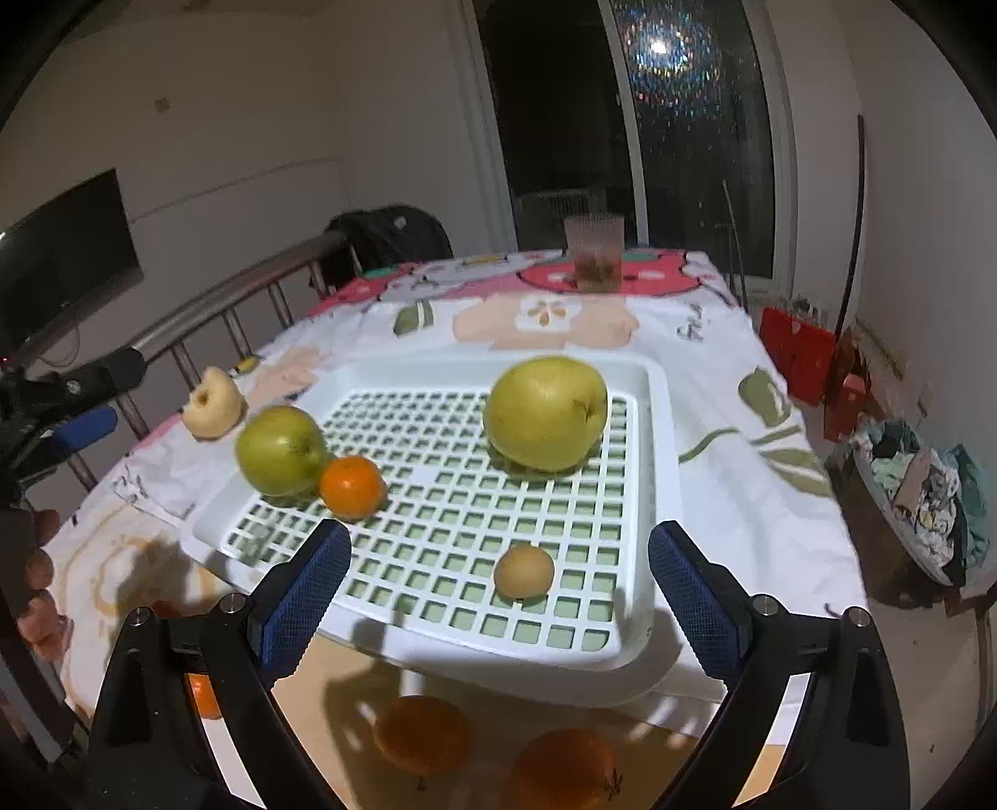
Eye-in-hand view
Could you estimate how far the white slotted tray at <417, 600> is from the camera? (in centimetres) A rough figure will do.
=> 17 cm.
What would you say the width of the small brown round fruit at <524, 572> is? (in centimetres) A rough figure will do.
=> 3 cm.
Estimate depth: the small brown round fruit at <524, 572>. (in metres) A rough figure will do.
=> 0.16 m.
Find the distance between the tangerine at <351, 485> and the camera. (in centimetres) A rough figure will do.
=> 21 cm.
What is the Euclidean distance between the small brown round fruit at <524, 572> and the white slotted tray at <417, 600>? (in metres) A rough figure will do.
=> 0.06 m.
